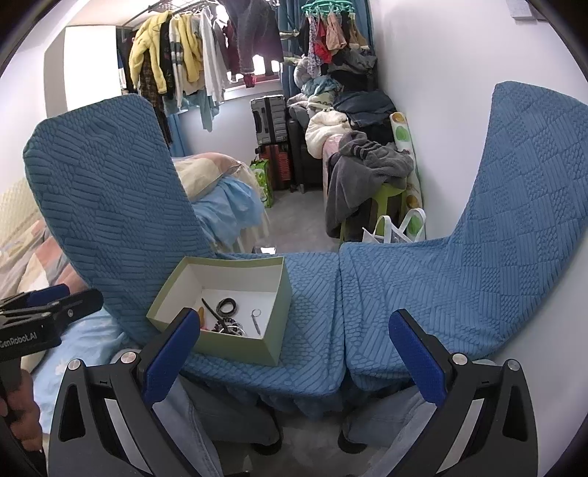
The range from the camera to the point at (342, 179) is 95.7 cm.
The nearer to the camera, of the point at (167, 238) and the point at (292, 116), is the point at (167, 238).
The point at (330, 165) is at a depth of 109.4 cm.
